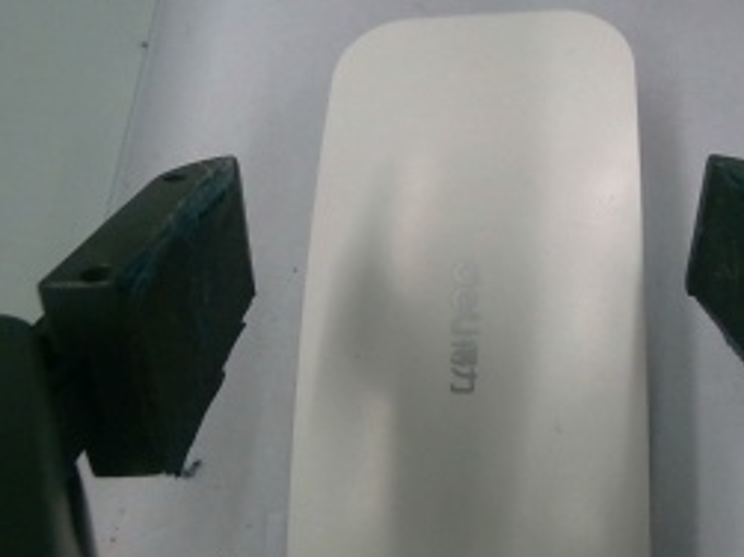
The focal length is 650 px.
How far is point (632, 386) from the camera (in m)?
0.107
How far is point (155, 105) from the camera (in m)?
0.170
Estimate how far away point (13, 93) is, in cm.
14.5
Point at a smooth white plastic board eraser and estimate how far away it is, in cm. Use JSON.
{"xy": [472, 460], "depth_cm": 10.6}
